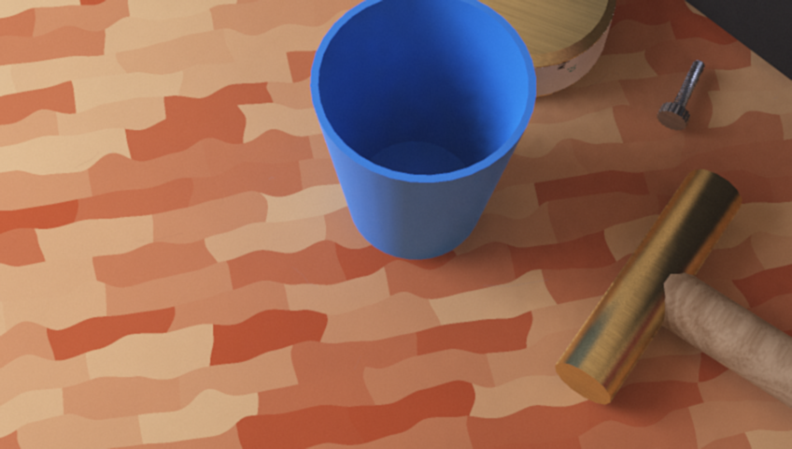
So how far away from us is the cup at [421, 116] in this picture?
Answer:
Roughly 56.9 cm.
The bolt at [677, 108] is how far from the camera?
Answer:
Roughly 58.3 cm.
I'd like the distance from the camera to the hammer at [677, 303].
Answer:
Roughly 53.2 cm.
